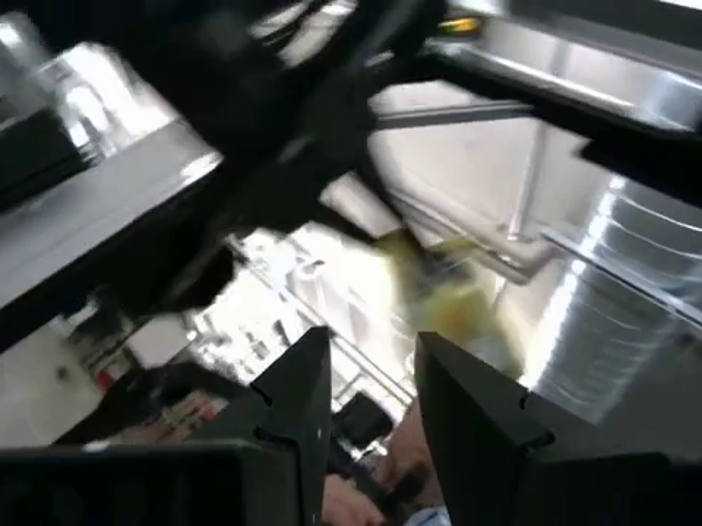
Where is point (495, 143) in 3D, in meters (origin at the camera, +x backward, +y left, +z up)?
(-2.231, -0.669, 0.555)

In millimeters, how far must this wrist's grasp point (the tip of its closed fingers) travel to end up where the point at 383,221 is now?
71

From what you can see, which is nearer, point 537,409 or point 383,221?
point 537,409

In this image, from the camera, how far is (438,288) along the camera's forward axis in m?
0.168

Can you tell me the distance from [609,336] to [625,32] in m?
1.335

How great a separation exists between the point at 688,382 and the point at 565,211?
2.668 ft

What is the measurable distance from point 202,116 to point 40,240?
13.642ft

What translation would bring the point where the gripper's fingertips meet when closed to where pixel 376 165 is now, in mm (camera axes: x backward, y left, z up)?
(-60, -2, 55)

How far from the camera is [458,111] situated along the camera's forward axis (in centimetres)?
66.7

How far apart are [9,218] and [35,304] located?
384.9 cm

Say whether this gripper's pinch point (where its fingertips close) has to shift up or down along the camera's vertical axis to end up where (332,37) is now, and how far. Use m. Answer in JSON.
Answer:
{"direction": "up", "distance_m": 0.104}

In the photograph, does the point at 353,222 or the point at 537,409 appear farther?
the point at 353,222

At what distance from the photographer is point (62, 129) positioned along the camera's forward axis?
11.693 ft

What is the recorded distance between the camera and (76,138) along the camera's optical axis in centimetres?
360.8

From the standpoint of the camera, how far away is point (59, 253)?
142.43 inches

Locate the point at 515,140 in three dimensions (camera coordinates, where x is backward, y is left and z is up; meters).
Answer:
(-2.151, -0.737, 0.548)

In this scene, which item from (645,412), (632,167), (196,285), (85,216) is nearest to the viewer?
(196,285)

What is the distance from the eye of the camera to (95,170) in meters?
3.767

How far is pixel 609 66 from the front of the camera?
1.547m

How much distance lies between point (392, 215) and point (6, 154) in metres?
4.225

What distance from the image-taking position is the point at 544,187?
2136 mm

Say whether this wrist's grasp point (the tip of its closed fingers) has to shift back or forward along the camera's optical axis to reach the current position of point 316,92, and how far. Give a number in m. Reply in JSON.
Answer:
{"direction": "forward", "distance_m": 0.058}

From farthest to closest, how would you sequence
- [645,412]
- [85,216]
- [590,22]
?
1. [85,216]
2. [645,412]
3. [590,22]

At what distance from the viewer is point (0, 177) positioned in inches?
132.83

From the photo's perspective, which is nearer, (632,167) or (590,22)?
(632,167)

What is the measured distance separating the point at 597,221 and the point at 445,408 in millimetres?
1751

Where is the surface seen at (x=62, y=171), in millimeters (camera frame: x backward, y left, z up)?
(-3560, 2226, 704)
